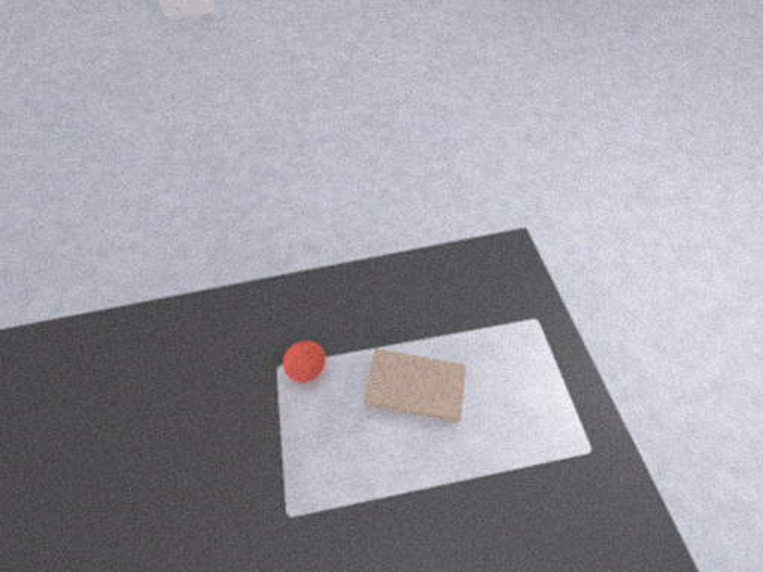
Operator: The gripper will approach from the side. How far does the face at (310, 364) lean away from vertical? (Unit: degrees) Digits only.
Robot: 89
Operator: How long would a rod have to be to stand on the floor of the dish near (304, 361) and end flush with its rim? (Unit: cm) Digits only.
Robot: 1.8
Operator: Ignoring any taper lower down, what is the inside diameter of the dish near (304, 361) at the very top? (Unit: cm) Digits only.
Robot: 8.0
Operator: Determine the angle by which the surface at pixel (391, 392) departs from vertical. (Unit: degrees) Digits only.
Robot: 90
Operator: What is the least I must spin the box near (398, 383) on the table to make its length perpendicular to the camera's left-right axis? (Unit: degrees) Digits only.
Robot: 79
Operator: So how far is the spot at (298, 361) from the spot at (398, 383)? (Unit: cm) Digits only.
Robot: 20.5
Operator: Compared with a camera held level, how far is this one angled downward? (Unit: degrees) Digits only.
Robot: 61
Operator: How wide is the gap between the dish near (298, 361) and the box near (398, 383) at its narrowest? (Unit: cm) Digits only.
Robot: 8.9
